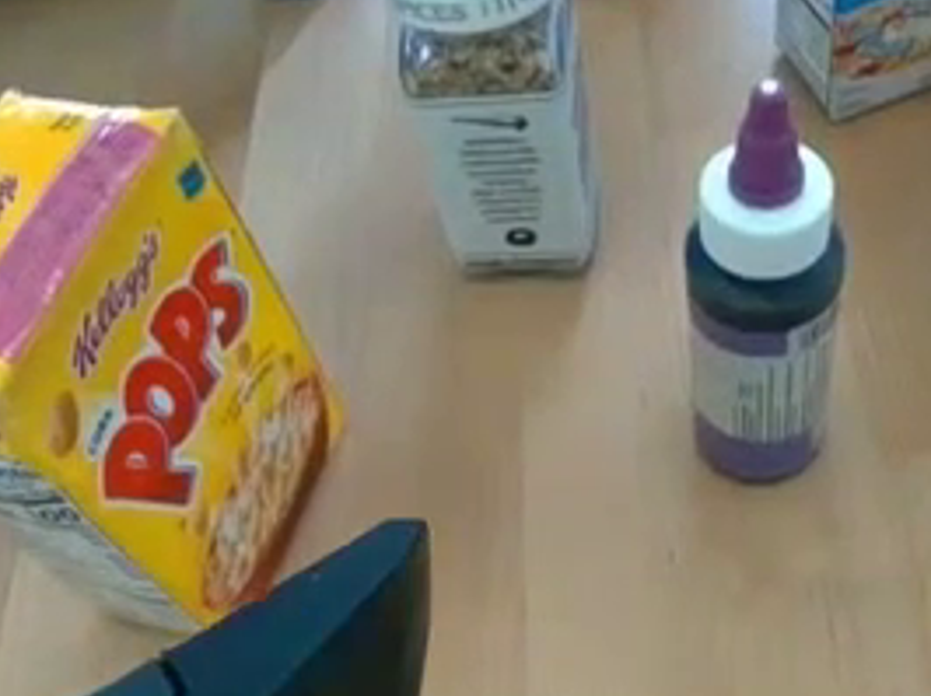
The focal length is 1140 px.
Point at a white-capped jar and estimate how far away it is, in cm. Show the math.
Location: (488, 68)
Edges: (405, 92), (579, 67)
Apparent size = sqrt((579 - 405)^2 + (92 - 67)^2) = 176 px
Actual size: about 4.5 cm
Depth = focal length * actual size / apparent size = 1140 * 4.5 / 176 = 29.1 cm
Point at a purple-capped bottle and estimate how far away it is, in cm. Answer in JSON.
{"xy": [757, 309], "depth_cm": 24.2}
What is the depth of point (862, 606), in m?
0.280
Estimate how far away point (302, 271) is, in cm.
36.2
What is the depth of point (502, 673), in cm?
28.0
